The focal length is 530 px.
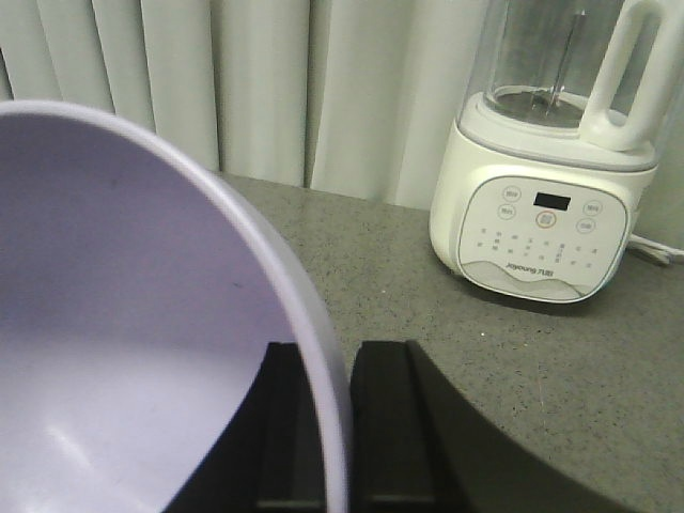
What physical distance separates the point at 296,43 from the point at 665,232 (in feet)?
1.731

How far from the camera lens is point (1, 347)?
0.491 ft

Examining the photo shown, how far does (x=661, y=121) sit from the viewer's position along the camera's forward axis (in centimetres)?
48.5

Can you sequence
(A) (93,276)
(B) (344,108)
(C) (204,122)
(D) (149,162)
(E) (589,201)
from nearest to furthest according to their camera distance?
(D) (149,162)
(A) (93,276)
(E) (589,201)
(B) (344,108)
(C) (204,122)

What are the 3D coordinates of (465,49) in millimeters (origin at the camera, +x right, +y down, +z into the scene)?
(144, -223, 619)

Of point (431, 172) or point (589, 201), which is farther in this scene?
point (431, 172)

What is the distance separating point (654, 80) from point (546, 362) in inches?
10.59

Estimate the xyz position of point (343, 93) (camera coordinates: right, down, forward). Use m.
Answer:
(0.002, -0.189, 0.680)

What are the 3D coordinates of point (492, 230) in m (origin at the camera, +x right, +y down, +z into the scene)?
(0.148, -0.010, 0.522)

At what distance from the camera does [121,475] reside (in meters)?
0.152

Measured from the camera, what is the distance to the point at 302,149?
0.744 metres

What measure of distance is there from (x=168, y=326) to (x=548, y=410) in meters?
0.396

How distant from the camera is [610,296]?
0.600m

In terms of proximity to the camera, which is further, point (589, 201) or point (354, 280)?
point (354, 280)

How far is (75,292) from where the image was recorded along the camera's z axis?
0.491ft

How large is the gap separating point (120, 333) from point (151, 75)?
25.89 inches

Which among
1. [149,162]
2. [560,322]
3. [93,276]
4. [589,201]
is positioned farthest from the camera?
[560,322]

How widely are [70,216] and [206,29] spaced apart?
625 mm

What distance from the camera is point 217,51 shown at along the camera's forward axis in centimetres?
71.6

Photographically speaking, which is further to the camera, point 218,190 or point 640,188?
point 640,188

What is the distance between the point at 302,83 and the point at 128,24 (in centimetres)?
24.1

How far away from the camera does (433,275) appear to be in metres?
0.607

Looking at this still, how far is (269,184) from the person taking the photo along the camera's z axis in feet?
2.512
